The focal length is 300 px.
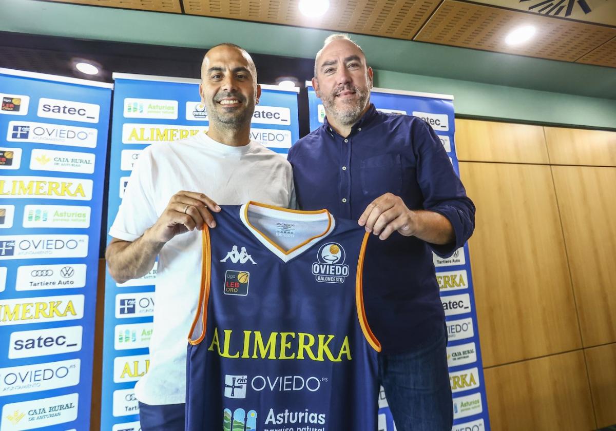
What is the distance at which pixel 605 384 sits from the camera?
9.79 feet

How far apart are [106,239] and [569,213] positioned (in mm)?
4282

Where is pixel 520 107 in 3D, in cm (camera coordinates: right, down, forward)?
(223, -113, 314)

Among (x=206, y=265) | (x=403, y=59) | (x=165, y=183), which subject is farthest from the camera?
(x=403, y=59)

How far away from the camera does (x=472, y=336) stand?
2275 millimetres

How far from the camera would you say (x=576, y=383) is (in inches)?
113

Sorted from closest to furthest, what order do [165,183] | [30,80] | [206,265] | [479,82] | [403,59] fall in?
[206,265]
[165,183]
[30,80]
[403,59]
[479,82]

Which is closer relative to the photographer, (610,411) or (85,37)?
(85,37)

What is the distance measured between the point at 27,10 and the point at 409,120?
2461 mm

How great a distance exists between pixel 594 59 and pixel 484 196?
5.22ft

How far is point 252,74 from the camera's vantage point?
133 centimetres

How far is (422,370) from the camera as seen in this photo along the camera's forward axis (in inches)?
41.9

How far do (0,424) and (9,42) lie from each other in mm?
2295

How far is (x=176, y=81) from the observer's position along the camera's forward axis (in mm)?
2020

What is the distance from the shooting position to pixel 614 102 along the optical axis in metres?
3.57

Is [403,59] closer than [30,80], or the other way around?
[30,80]

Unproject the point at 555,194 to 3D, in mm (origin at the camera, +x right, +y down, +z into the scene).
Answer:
(2629, -221, 3174)

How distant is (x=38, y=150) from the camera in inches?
71.1

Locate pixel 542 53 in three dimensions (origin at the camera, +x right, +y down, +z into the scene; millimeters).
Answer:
(2069, -1431, 2635)

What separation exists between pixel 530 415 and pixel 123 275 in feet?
11.4

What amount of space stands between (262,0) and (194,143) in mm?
1257

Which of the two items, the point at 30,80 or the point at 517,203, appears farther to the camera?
the point at 517,203

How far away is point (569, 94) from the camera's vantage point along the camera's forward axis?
338 cm
